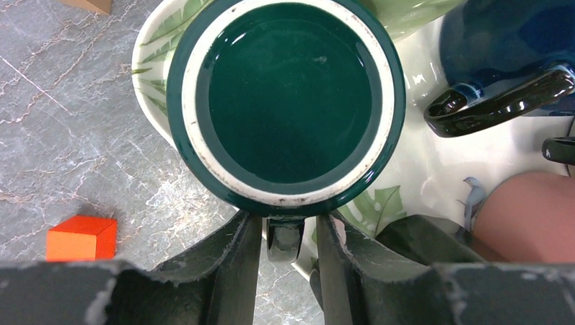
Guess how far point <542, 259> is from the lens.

6.1 in.

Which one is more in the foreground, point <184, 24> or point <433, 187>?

Point <184, 24>.

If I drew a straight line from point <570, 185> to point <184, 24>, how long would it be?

9.3 in.

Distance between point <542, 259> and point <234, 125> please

6.7 in.

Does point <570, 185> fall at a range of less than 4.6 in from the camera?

No.

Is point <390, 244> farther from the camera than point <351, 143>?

Yes.

